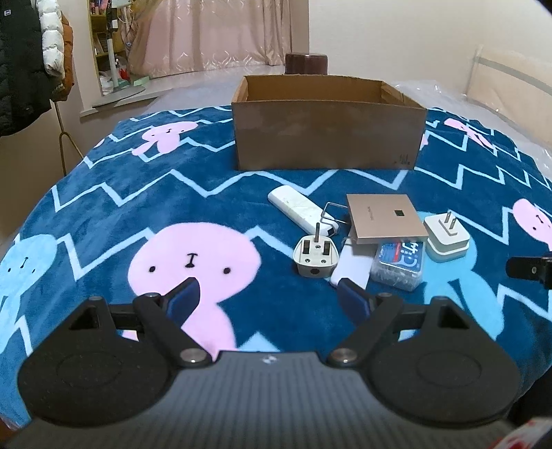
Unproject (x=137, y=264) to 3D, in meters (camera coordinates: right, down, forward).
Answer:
(-0.155, 0.053, 0.270)

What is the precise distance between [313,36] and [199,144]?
1.114m

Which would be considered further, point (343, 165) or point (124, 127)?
point (124, 127)

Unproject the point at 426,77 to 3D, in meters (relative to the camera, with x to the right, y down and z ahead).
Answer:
(1.024, -0.918, 1.261)

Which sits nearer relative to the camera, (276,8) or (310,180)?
(310,180)

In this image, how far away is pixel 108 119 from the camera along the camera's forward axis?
51.59 inches

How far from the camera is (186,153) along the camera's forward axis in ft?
1.618

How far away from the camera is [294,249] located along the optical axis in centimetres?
29.8

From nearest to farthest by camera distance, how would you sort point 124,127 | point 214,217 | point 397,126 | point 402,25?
point 214,217 → point 397,126 → point 124,127 → point 402,25

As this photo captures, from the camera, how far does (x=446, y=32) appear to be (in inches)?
40.60

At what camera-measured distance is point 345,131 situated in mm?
387

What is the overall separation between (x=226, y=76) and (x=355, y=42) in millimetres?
824

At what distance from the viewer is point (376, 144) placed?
402 millimetres

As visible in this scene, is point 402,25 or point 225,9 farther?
point 225,9

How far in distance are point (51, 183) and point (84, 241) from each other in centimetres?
146.6

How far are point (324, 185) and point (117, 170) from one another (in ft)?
1.337

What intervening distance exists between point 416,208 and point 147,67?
90.16 inches

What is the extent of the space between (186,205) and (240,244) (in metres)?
0.113

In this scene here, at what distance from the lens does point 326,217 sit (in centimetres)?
31.8

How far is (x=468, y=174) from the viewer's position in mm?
420

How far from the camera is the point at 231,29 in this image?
162.8 cm

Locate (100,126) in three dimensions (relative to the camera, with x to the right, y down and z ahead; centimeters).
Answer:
(-109.7, -59.5, 133.1)

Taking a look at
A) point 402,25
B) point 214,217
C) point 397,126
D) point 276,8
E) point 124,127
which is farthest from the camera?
point 276,8
